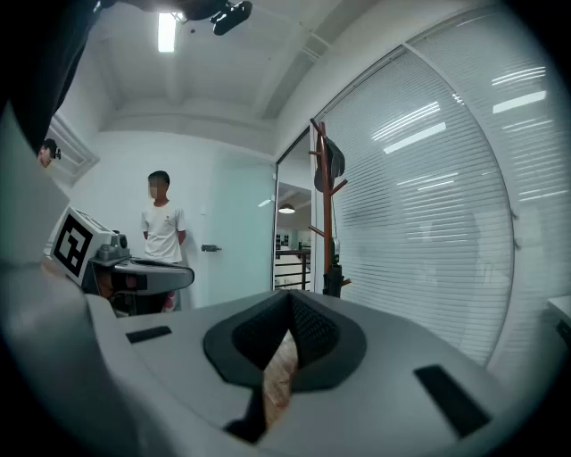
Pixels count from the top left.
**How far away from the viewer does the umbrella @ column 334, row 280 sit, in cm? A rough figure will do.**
43

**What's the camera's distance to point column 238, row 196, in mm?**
1655

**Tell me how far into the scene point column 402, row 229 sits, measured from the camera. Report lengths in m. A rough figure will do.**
0.49

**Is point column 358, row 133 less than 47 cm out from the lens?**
no

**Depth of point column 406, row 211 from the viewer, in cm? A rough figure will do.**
47

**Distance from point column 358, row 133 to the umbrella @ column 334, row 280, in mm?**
885

